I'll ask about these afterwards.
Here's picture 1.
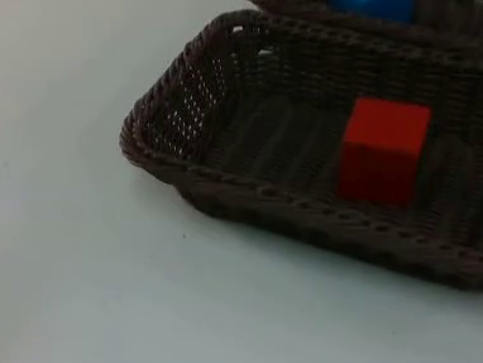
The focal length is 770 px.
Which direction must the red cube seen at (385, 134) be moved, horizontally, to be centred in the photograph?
Left
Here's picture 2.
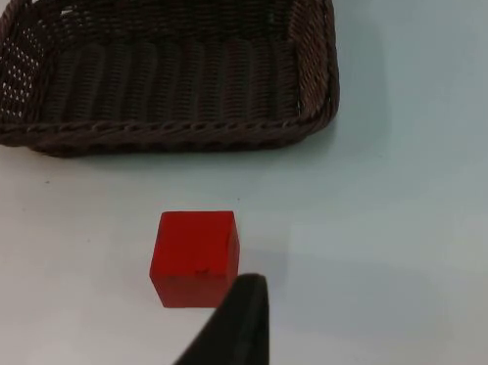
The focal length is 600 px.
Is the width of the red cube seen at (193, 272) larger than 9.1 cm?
No
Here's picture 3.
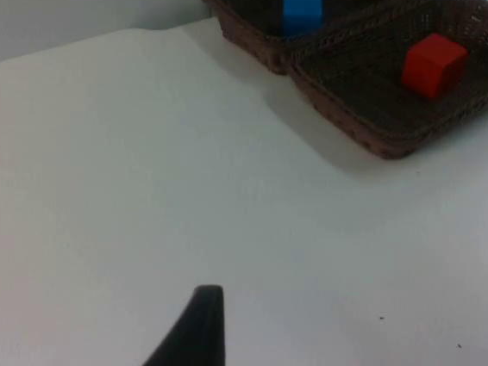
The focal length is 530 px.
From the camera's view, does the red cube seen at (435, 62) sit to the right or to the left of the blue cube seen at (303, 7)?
Right
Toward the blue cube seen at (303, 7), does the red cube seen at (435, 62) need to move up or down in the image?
Up
